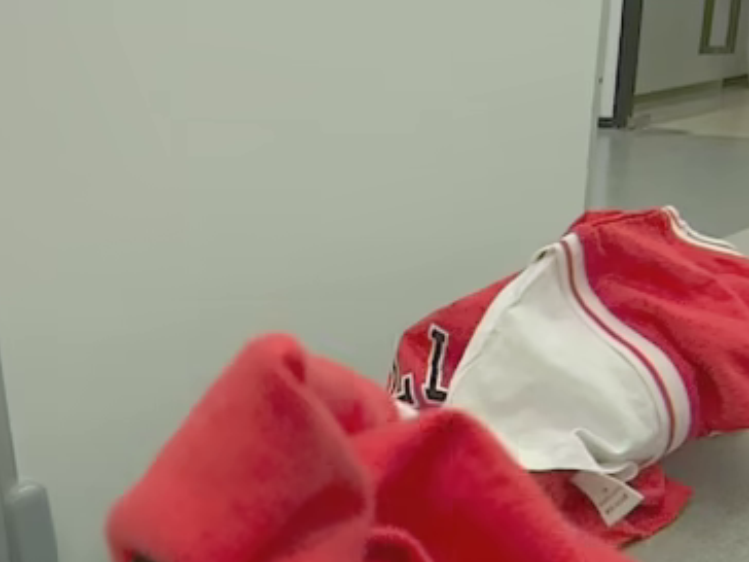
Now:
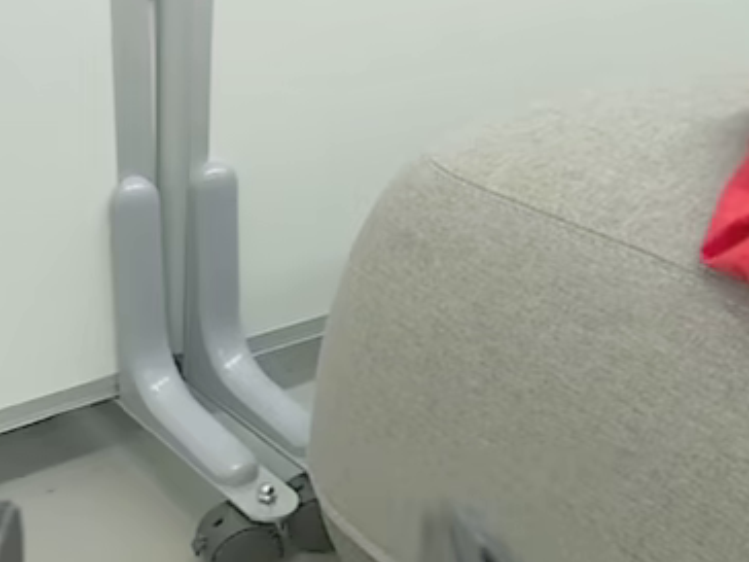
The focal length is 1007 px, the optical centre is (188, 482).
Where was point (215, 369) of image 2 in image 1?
out of view
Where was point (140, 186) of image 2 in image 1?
out of view
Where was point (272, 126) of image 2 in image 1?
[70, 443]
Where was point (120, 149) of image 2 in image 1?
out of view
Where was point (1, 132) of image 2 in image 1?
out of view
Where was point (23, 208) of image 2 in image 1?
out of view
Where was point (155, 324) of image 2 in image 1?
out of view
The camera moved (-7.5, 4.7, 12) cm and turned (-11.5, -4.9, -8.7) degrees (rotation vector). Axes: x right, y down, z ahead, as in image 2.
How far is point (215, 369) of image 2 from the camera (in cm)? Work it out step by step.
In image 1: out of view, so can't triangulate
Depth ≈ 80.6 cm
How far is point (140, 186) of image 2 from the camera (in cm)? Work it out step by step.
In image 1: out of view, so can't triangulate
Depth ≈ 72.3 cm
